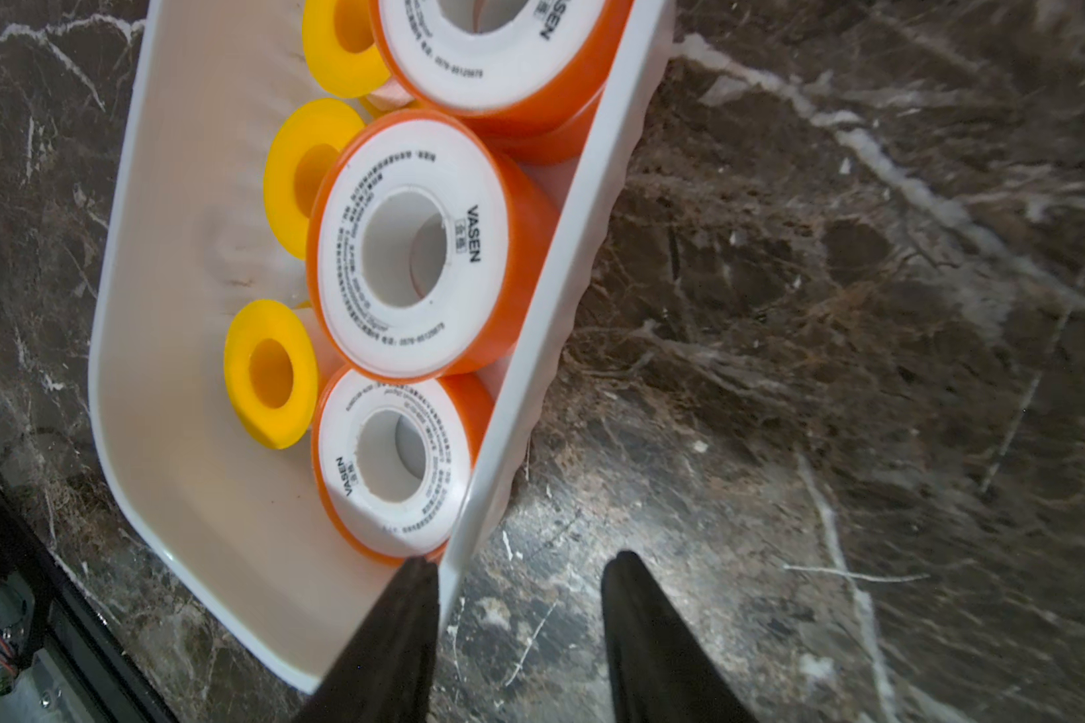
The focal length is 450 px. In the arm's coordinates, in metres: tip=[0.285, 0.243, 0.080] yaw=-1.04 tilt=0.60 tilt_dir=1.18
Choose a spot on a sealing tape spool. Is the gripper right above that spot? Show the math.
Sealing tape spool: at (391, 222)
Going straight down, the gripper lands at: (596, 476)
Gap right in the picture ~ -0.052 m
Gap up in the picture ~ 0.079 m
Picture right, in the arm's axes = (cos(yaw), sin(yaw)) = (cos(-1.04), sin(-1.04)) = (0.506, -0.862)
Picture up, in the arm's axes = (-sin(yaw), cos(yaw)) = (0.862, 0.506)
Move = gap right * picture right + gap up * picture up = -0.052 * (0.506, -0.862) + 0.079 * (0.862, 0.506) = (0.042, 0.085) m
Goal = tip + move = (0.285, 0.243) + (0.042, 0.085) = (0.327, 0.328) m
Distance to move = sqrt(0.042**2 + 0.085**2) = 0.095 m
Lined up (within 0.02 m)? 0.095 >= 0.02, so no
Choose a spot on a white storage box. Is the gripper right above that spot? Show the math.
White storage box: at (219, 500)
Going straight down, the gripper lands at: (596, 476)
Gap right in the picture ~ -0.137 m
Gap up in the picture ~ -0.015 m
Picture right, in the arm's axes = (cos(yaw), sin(yaw)) = (cos(-1.04), sin(-1.04)) = (0.506, -0.862)
Picture up, in the arm's axes = (-sin(yaw), cos(yaw)) = (0.862, 0.506)
Move = gap right * picture right + gap up * picture up = -0.137 * (0.506, -0.862) + (-0.015) * (0.862, 0.506) = (-0.082, 0.111) m
Goal = tip + move = (0.285, 0.243) + (-0.082, 0.111) = (0.203, 0.354) m
Distance to move = sqrt((-0.082)**2 + 0.111**2) = 0.138 m
Lined up (within 0.02 m)? 0.138 >= 0.02, so no
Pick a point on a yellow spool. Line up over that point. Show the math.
Yellow spool: at (325, 122)
Going straight down, the gripper lands at: (596, 476)
Gap right in the picture ~ -0.097 m
Gap up in the picture ~ 0.121 m
Picture right, in the arm's axes = (cos(yaw), sin(yaw)) = (cos(-1.04), sin(-1.04)) = (0.506, -0.862)
Picture up, in the arm's axes = (-sin(yaw), cos(yaw)) = (0.862, 0.506)
Move = gap right * picture right + gap up * picture up = -0.097 * (0.506, -0.862) + 0.121 * (0.862, 0.506) = (0.055, 0.145) m
Goal = tip + move = (0.285, 0.243) + (0.055, 0.145) = (0.340, 0.388) m
Distance to move = sqrt(0.055**2 + 0.145**2) = 0.155 m
Lined up before moving (within 0.02 m)? 0.155 >= 0.02, so no
